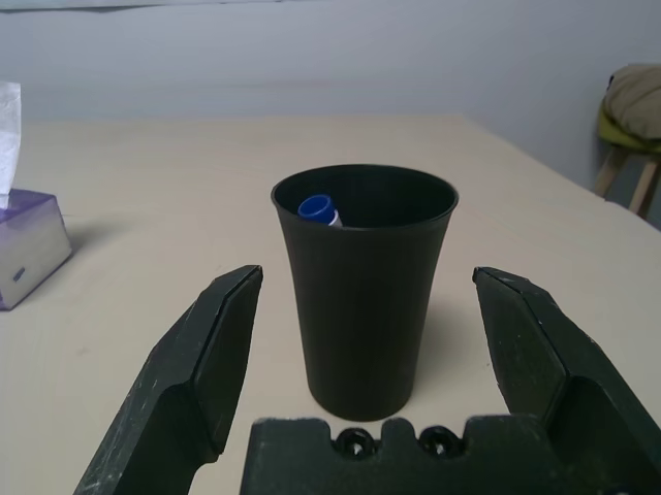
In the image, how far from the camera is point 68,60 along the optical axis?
4.169ft

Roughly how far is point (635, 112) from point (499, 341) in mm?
1477

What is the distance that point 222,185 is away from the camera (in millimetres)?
559

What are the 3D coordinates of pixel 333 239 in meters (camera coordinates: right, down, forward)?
(0.003, -0.003, 0.156)

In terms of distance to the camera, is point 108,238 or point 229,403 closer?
point 229,403

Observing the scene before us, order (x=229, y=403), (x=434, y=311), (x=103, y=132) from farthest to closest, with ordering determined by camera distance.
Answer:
(x=103, y=132) > (x=434, y=311) > (x=229, y=403)

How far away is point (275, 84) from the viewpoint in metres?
1.32

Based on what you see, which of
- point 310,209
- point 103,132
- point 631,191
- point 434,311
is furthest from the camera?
point 631,191

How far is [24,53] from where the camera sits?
1.26m

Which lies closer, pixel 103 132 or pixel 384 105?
pixel 103 132

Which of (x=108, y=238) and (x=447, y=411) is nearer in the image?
(x=447, y=411)

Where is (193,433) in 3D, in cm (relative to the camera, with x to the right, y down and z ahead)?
(-2.7, 3.8, 8.3)

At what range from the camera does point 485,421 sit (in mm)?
64

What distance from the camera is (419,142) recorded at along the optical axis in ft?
2.51

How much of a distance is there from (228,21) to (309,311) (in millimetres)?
1295

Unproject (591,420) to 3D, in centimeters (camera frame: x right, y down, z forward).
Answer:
(5.0, 3.3, 7.5)

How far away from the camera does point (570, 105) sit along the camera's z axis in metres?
1.43

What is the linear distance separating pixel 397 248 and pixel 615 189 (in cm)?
186.9

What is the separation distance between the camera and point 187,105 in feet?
4.42

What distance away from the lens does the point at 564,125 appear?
1.47 m

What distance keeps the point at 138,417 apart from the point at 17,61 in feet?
5.39

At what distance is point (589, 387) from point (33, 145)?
0.98 m

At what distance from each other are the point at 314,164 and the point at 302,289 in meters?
0.47
